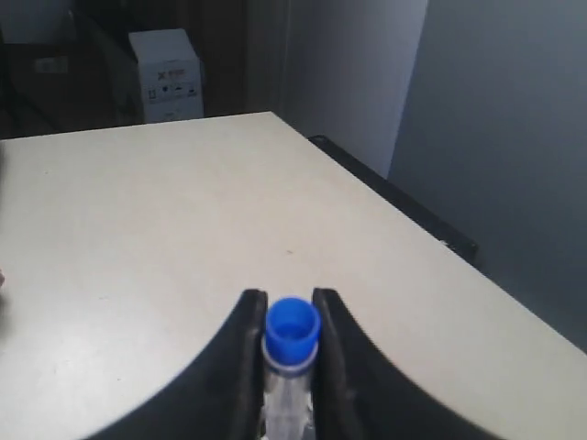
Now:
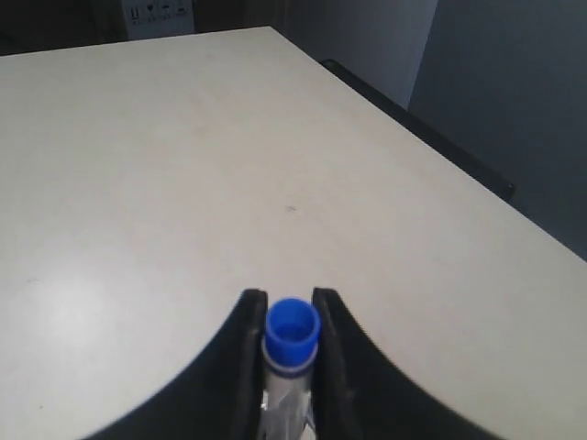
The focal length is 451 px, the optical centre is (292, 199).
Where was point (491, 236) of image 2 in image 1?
[438, 275]
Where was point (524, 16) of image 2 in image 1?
[472, 109]
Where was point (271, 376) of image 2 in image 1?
moved
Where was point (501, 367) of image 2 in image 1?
[438, 362]
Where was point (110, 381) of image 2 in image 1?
[165, 365]
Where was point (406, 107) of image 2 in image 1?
[386, 176]
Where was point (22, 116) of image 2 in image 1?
[83, 182]
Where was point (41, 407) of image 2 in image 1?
[119, 381]
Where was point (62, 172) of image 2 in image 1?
[118, 224]
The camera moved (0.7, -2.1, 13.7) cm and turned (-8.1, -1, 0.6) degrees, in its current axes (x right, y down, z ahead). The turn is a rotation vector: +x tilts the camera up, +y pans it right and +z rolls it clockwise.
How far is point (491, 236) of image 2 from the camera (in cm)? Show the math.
In image 1: (438, 275)
Lens distortion: small
Without the rotation = (438, 275) rotated by (8.1, 1, -0.6) degrees = (445, 209)
Disparity in x = 445 - 491 = -46 px
Pixels from centre = 445 - 292 = 153 px
Depth = (focal length · move right - pixels from centre · move ahead) / disparity = (451 · 0.7 - 153 · 13.7) / (-46) = (315.7 - 2096.1) / (-46) = -1780.4 / (-46) = 38.7 cm
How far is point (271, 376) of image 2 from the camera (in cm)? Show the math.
In image 1: it moved, so can't triangulate
Depth by eye ≈ 10.9 cm
